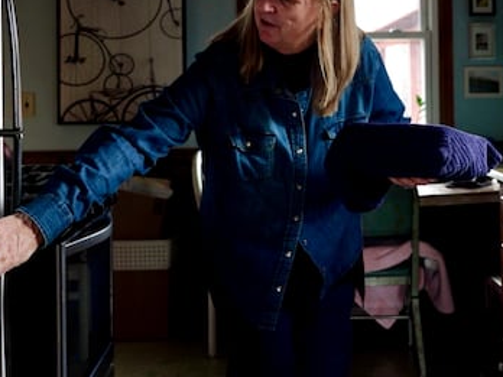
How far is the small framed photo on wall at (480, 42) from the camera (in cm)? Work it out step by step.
Endpoints: (482, 22), (482, 58)
Physical span ~ 19.7 cm
Span in the image = 58 - 22 = 36 px
Focal length ~ 740 px
Distance = focal length * physical span / span in the image = 740 * 19.7 / 36 = 404.9 cm
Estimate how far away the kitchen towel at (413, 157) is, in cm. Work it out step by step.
Endpoints: (332, 186), (489, 140)
Physical span ~ 30.2 cm
Span in the image = sqrt((489 - 332)**2 + (186 - 140)**2) = 164 px
Distance = focal length * physical span / span in the image = 740 * 30.2 / 164 = 136.3 cm
